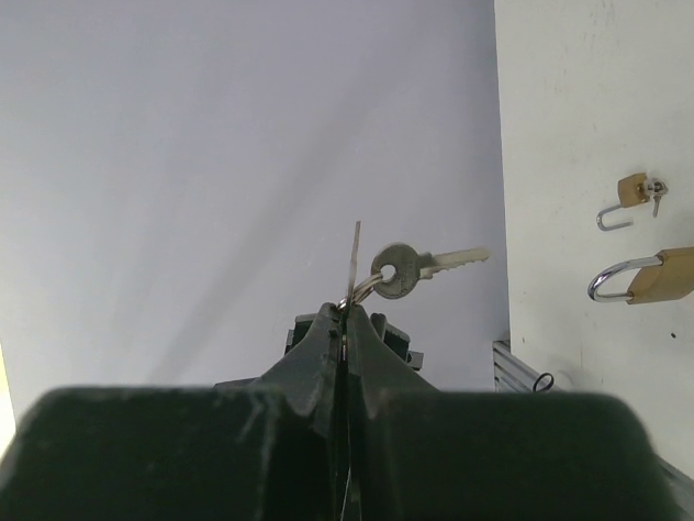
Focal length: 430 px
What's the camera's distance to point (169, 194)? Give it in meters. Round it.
About 0.76 metres.
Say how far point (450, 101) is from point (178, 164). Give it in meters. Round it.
Somewhere around 0.51 metres.
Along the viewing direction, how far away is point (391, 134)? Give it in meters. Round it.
I'd estimate 0.79 metres.
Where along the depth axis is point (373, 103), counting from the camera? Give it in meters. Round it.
The depth is 0.78 metres.
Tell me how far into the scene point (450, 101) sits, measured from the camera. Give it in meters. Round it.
It's about 0.79 metres away.
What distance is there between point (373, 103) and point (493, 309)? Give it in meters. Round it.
Just about 0.46 metres.
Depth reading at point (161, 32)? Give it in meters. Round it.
About 0.73 metres.
